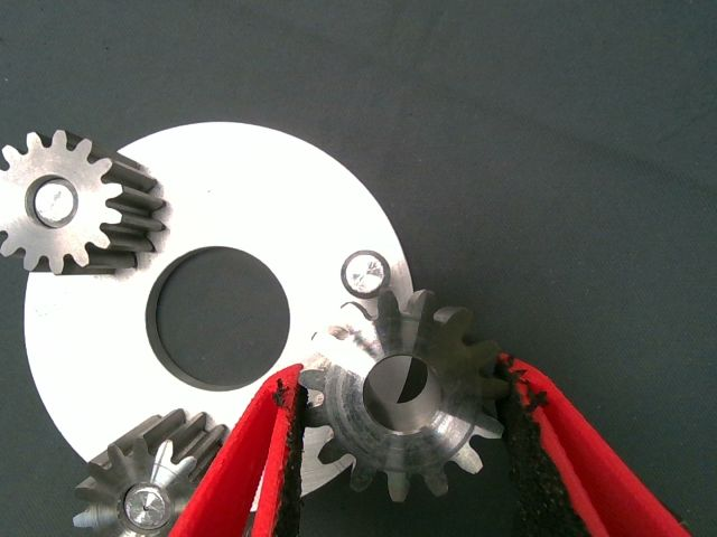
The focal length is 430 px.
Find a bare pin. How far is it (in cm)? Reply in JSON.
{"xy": [364, 271], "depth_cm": 12.5}
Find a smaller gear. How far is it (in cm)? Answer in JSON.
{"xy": [437, 432], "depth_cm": 8.2}
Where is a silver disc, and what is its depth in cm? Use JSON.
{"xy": [258, 180], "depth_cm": 15.3}
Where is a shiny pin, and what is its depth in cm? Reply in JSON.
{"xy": [67, 207], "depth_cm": 12.7}
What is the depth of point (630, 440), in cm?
16.0
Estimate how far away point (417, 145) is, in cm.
16.1
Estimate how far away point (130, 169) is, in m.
0.135
